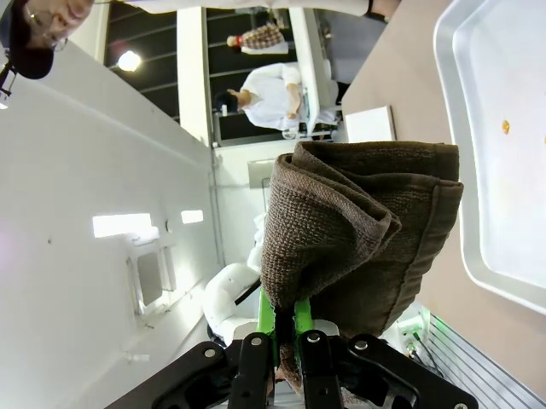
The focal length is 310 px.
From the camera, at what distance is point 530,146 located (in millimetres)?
241

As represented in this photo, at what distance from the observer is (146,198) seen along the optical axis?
3201 mm

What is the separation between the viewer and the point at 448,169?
0.13m

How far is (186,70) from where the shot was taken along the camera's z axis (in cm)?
544.7

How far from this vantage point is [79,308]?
6.074 ft

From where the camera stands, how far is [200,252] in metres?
4.70

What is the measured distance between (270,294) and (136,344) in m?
2.91

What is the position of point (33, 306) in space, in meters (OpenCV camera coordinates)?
(-1.429, 0.573, 1.408)

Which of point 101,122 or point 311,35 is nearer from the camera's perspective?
point 311,35

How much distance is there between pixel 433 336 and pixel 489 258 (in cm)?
58.1

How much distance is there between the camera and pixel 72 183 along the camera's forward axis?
1.99 meters

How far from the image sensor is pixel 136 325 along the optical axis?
2564 millimetres

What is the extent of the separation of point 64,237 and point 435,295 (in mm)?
2185

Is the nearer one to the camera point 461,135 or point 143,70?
point 461,135

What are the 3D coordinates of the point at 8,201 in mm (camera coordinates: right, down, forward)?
(-1520, -51, 1332)

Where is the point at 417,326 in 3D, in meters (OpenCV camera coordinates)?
(0.444, 0.358, 0.844)

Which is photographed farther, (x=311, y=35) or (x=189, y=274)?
(x=189, y=274)

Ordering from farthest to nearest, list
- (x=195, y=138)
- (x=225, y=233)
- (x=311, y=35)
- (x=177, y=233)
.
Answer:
(x=225, y=233) → (x=195, y=138) → (x=177, y=233) → (x=311, y=35)

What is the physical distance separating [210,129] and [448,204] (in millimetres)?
5968

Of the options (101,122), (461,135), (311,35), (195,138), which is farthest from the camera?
(195,138)

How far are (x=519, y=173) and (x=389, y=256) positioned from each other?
0.26 metres

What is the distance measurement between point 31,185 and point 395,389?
2153 millimetres

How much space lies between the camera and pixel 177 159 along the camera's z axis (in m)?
4.26
